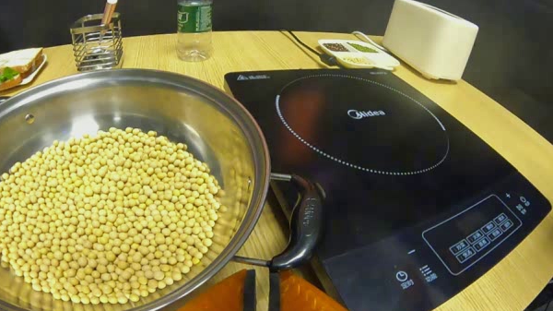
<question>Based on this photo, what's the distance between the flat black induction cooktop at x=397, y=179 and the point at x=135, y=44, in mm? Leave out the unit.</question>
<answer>587</answer>
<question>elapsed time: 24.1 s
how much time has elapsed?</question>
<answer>24.1 s</answer>
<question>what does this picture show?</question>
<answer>a metal pan full of soybean-like beans sits next to a black induction cooktop on a wooden table.</answer>
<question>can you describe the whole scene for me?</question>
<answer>a shiny metal pan with a black handle holds lots of round, pale yellow beans, and a black midea cooktop sits to its right on a wooden table. behind them are a metal wire holder, a clear bottle with a green label, a small tray with compartments and a white appliance-like object. orange gripper fingers poke in at the bottom edge, and part of a sandwich shows at the left.</answer>
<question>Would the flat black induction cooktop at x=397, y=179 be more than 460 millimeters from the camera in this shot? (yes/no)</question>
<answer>no</answer>
